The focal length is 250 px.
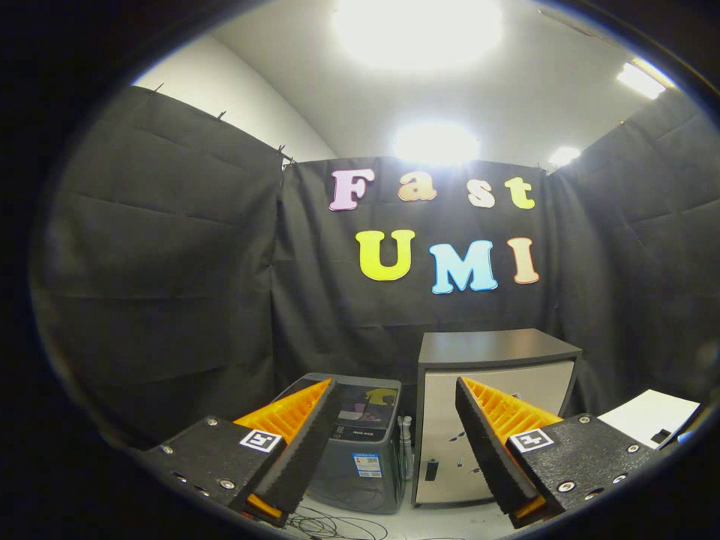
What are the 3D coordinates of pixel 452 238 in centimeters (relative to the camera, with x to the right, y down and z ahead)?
(42.4, -17.0, 107.5)

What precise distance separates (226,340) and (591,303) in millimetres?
1646

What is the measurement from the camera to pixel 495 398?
0.319ft

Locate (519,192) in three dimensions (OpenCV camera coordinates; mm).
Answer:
(844, -507, 1074)

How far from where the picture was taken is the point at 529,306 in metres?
0.909

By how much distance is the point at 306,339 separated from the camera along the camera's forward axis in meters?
1.029

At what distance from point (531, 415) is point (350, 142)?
110.66 inches

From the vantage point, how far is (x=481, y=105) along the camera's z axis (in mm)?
1588

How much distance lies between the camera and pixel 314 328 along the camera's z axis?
1043 millimetres

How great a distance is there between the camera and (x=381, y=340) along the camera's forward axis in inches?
40.05

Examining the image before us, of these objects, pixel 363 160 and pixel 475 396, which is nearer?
pixel 475 396

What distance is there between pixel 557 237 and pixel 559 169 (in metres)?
0.559

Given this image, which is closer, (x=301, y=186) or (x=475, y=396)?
(x=475, y=396)

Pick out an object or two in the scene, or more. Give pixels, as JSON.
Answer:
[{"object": "washer", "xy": [361, 449]}, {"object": "cabinet", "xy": [536, 385]}]

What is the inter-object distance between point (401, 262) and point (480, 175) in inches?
28.62

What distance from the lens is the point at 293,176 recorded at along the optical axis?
1.206m

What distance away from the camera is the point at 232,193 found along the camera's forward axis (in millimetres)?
1028

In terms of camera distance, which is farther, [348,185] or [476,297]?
[348,185]
